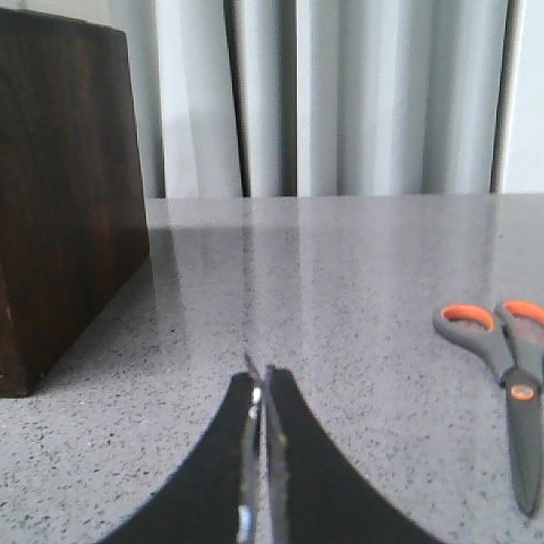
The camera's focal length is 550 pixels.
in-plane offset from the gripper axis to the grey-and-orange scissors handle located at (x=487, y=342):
Right 5 inches and down 4 inches.
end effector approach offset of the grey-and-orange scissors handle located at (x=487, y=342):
8 inches.
